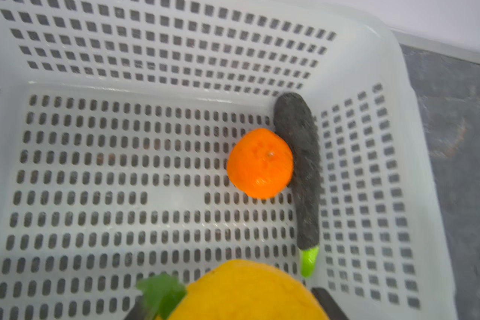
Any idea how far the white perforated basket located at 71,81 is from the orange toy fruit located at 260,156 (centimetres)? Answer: approximately 18 centimetres
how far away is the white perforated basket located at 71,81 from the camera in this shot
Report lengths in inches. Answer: approximately 9 inches
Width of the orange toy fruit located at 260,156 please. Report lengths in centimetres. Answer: approximately 6 centimetres
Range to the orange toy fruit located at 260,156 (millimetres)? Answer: approximately 214 millimetres
